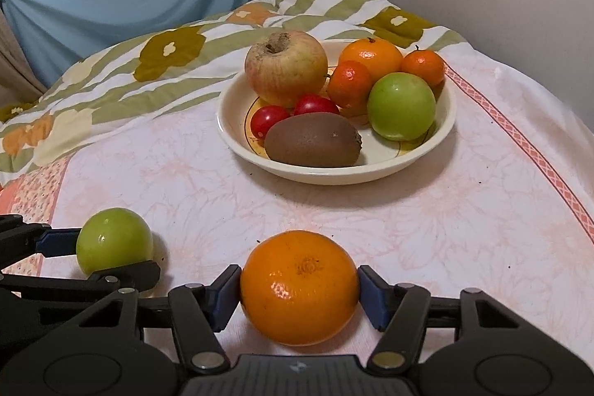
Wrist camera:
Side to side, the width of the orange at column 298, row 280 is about 0.05 m.
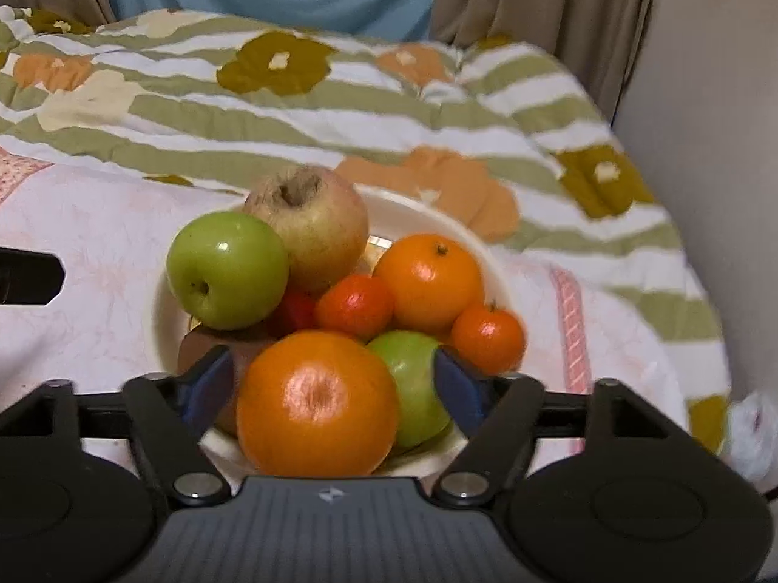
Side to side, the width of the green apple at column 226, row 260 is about 0.05 m.
